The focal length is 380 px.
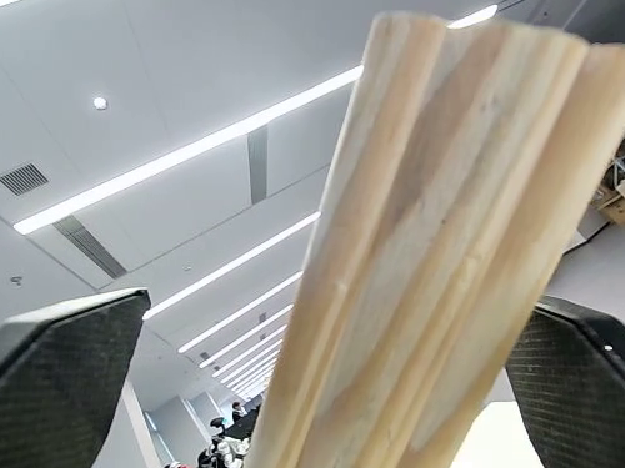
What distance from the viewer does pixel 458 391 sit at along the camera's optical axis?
0.232 ft

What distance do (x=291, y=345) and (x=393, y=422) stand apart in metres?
0.025

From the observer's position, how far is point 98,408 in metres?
0.076

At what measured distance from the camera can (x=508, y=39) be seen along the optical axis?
0.060 m

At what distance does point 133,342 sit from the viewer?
0.305ft

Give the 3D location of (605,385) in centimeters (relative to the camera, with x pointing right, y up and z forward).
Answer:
(4.7, -2.4, 5.9)

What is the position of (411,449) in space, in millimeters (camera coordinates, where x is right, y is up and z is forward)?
(20, -44, 73)

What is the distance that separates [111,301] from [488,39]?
0.292 feet

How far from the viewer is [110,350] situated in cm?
8.2

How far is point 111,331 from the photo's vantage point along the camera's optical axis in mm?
83

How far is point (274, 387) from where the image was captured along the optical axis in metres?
0.078

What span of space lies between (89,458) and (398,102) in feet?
0.300

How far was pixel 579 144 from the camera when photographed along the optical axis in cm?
6.5

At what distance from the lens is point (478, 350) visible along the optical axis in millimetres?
69

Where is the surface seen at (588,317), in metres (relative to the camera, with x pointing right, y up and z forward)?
(0.050, -0.015, 0.069)
